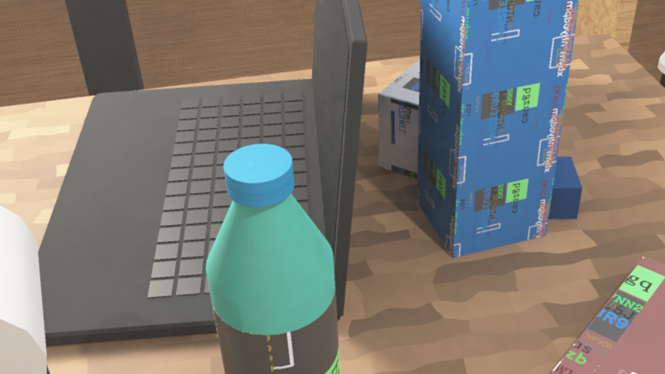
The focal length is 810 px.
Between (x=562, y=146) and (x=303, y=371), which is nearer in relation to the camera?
(x=303, y=371)

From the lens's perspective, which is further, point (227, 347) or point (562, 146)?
point (562, 146)

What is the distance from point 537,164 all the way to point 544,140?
0.063 ft

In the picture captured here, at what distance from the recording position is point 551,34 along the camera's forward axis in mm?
493

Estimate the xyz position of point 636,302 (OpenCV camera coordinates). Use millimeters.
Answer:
(193, 73, 515)

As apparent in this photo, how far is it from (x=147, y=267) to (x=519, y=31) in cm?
29.6

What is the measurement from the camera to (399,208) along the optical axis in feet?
2.06

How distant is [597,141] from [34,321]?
20.42 inches

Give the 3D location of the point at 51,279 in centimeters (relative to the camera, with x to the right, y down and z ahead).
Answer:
(-19.5, 6.4, 56.3)

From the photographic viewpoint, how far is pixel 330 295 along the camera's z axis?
0.39 metres

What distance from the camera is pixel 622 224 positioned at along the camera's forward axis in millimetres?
600

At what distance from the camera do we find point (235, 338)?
0.38m

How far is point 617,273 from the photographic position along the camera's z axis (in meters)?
0.56

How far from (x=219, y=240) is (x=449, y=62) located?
0.687 feet

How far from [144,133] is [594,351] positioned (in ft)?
1.38

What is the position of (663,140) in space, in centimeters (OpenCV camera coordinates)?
(28.2, -4.0, 68.7)

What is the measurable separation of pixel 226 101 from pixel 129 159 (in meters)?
0.11

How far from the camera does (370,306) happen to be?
0.54 metres

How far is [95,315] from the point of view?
1.746 feet

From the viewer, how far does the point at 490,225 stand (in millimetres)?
571
